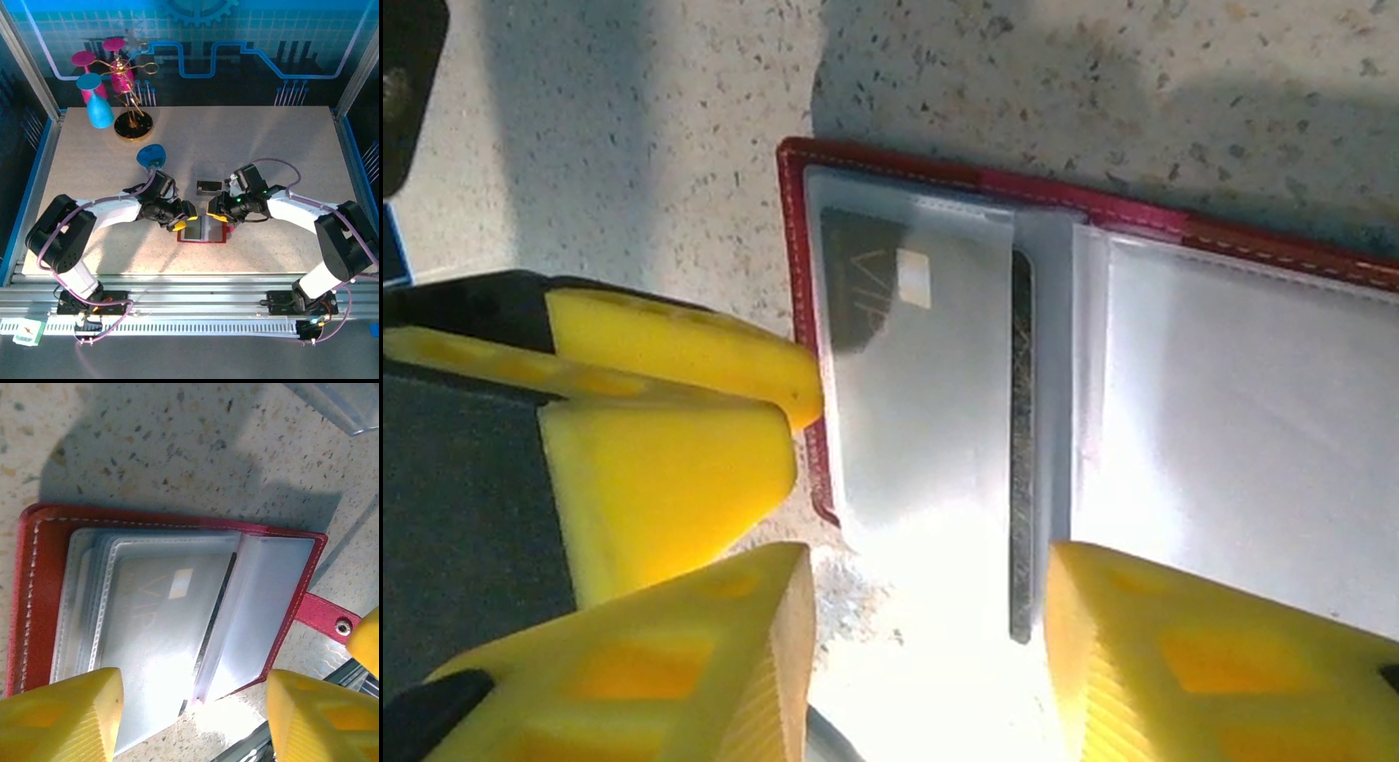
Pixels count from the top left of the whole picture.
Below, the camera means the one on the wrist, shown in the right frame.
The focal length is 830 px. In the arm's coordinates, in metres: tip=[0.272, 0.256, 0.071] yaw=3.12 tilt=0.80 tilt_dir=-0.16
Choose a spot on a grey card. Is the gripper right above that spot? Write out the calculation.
Grey card: at (913, 365)
Going straight down, the gripper lands at: (1196, 397)
Gap right in the image ~ -0.053 m
Gap up in the image ~ -0.008 m (measured in the arm's xy plane; from this camera angle, the point appears above the landing spot)
Image right, in the arm's axes = (cos(yaw), sin(yaw)) = (cos(3.12), sin(3.12)) = (-1.000, 0.022)
Image up, in the arm's axes = (-sin(yaw), cos(yaw)) = (-0.022, -1.000)
Move = gap right * image right + gap up * image up = -0.053 * (-1.000, 0.022) + (-0.008) * (-0.022, -1.000) = (0.053, 0.007) m
Target = tip + move = (0.272, 0.256) + (0.053, 0.007) = (0.325, 0.263) m
Distance to move = sqrt(0.053**2 + 0.007**2) = 0.053 m
Lined up (within 0.02 m)? 0.053 >= 0.02, so no
